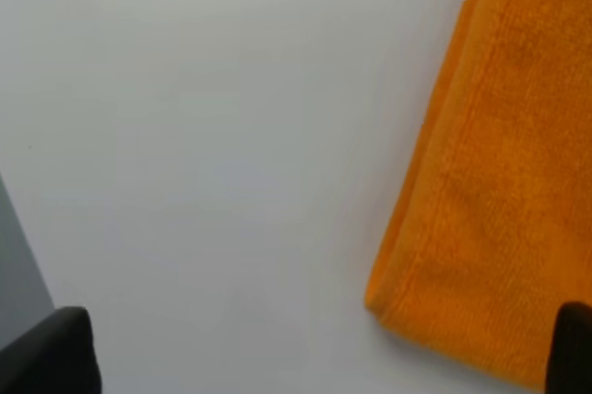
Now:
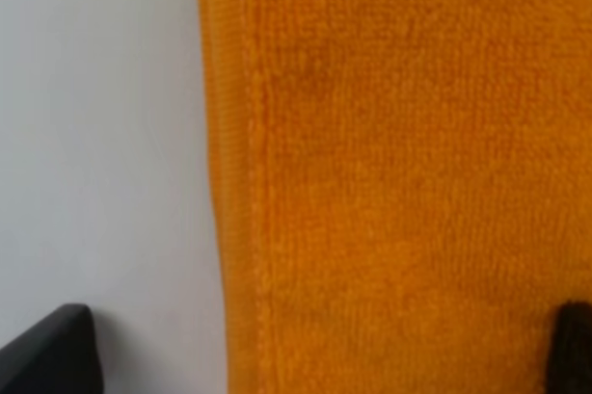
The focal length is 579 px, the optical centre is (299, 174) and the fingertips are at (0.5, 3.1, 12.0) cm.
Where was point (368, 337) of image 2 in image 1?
[494, 226]
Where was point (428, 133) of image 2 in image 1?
[581, 111]
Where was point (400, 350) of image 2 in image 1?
[512, 242]
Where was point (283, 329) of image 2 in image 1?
[446, 200]
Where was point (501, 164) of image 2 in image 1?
out of view
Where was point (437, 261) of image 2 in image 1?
[558, 198]
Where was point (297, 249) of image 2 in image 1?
[474, 152]
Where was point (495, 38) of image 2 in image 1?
out of view
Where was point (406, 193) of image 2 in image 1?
[554, 146]
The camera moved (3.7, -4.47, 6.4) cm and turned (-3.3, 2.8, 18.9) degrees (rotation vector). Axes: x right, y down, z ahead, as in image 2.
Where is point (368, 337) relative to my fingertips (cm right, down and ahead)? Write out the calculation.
Match in image 1: (494, 226)
Lens distortion: small
Corrected for the turn = (494, 226) rotated by (3.3, -2.8, -18.9) degrees = (464, 132)
Disparity in y = 132 - 337 = -205 px
Pixels from centre = 132 - 174 = -42 px
Depth = (focal length · move down - pixels from centre · move ahead) / disparity = (579 · (-4.47) - (-42) · 6.4) / (-205) = (-2588.13 - (-268.8)) / (-205) = -2319.33 / (-205) = 11.3 cm
Right of the camera = (x - centre x) · depth / focal length = (368 - 299) · 11.3 / 579 = 1.3 cm
Down from the camera = (y - centre y) · depth / focal length = (337 - 174) · 11.3 / 579 = 3.2 cm
Offset = (right, down, depth) - fingertips = (1.3, 3.2, 11.3) - (0.5, 3.1, 12.0) = (0.8, 0.1, -0.7) cm
Between the fingers? yes
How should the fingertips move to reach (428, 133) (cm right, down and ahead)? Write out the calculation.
Match in image 1: (581, 111)
Lens distortion: small
Corrected for the turn = (581, 111) rotated by (3.3, -2.8, -18.9) degrees = (510, -4)
Disparity in y = -4 - 133 = -137 px
Pixels from centre = -4 - 174 = -178 px
Depth = (focal length · move down - pixels from centre · move ahead) / disparity = (579 · (-4.47) - (-178) · 6.4) / (-137) = (-2588.13 - (-1139.2)) / (-137) = -1448.93 / (-137) = 10.6 cm
Right of the camera = (x - centre x) · depth / focal length = (428 - 299) · 10.6 / 579 = 2.4 cm
Down from the camera = (y - centre y) · depth / focal length = (133 - 174) · 10.6 / 579 = -0.8 cm
Offset = (right, down, depth) - fingertips = (2.4, -0.8, 10.6) - (0.5, 3.1, 12.0) = (1.9, -3.9, -1.4) cm
Between the fingers? no
